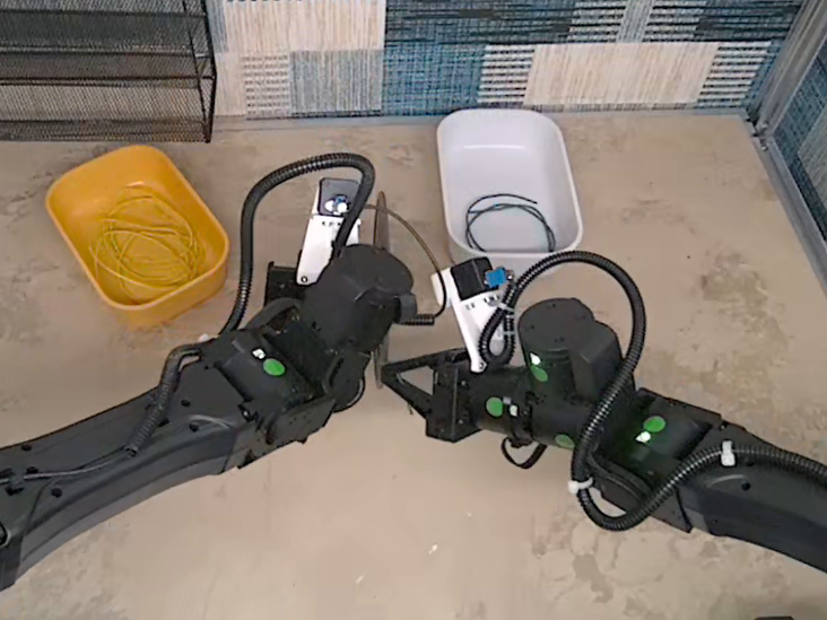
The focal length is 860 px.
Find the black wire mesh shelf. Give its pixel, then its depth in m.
(36, 12), 1.126 m
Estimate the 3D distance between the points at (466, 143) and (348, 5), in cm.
24.5
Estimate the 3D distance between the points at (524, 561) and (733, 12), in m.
0.777
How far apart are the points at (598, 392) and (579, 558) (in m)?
0.327
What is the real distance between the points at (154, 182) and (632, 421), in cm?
70.1
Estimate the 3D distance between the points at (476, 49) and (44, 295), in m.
0.662
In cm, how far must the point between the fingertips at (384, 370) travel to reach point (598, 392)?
22.6
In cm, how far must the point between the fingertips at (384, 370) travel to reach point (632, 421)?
23.2
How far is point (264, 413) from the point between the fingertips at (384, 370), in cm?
25.1
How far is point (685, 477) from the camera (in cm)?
57.1
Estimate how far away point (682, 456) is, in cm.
58.2
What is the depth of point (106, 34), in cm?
115.4
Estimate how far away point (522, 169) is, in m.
1.174
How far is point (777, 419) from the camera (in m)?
0.941
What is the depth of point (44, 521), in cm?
45.7
